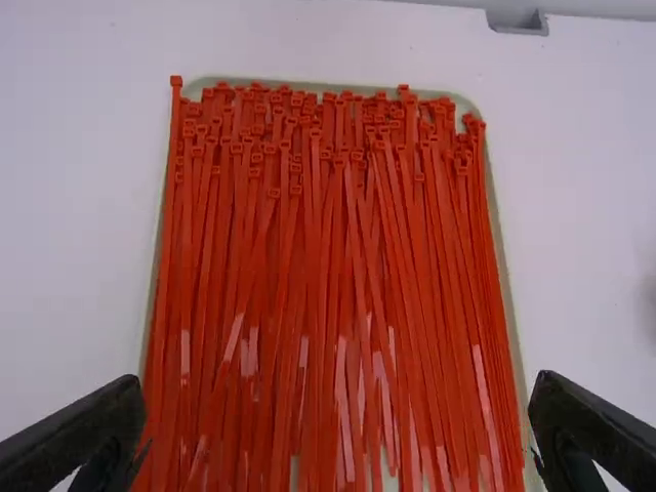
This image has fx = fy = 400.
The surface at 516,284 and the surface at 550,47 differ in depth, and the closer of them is the surface at 516,284.
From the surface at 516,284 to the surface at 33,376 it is 35 centimetres.
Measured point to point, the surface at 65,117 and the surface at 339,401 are 30 centimetres apart.
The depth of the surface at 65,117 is 31 centimetres.
